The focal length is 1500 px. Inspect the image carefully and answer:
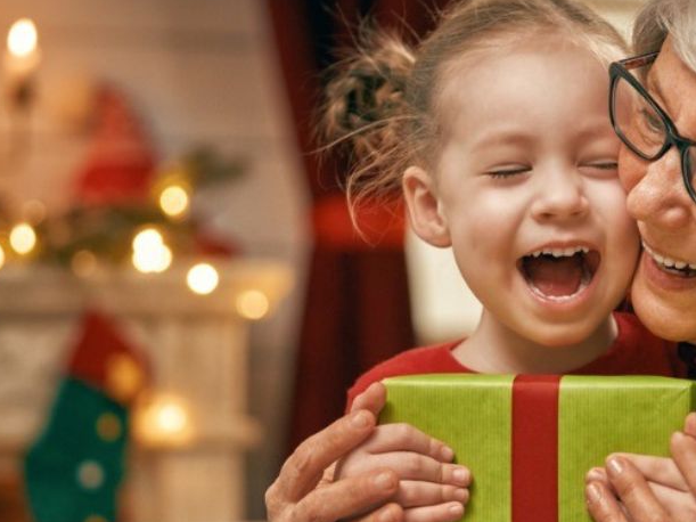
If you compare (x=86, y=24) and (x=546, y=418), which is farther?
(x=86, y=24)

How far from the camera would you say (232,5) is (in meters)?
3.71

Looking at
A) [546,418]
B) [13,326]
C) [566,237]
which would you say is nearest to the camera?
[546,418]

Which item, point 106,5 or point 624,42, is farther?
point 106,5

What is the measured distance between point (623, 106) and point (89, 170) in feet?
8.09

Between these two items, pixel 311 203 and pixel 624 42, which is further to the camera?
pixel 311 203

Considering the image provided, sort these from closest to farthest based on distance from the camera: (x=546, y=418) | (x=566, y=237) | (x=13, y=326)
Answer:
1. (x=546, y=418)
2. (x=566, y=237)
3. (x=13, y=326)

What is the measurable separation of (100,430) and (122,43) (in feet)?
3.33

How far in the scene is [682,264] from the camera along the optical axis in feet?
3.56

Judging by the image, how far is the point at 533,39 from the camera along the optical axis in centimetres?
122

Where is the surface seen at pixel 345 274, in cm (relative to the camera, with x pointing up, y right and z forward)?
(-3, 0, 348)

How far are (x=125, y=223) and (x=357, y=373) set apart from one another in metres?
0.67

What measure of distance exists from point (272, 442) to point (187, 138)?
0.77 metres

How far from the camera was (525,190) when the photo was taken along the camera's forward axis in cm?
119

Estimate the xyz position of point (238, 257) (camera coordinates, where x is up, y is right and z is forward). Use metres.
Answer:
(0.01, -0.26, 3.62)

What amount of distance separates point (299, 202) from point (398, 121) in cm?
233

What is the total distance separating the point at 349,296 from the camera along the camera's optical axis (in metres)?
3.49

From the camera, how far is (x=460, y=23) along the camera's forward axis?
4.23ft

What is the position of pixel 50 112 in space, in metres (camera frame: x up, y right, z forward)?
(0.35, -0.70, 3.57)

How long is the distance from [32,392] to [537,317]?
2130 millimetres

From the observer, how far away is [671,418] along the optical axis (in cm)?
95

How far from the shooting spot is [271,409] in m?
3.74

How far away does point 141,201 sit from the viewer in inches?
131
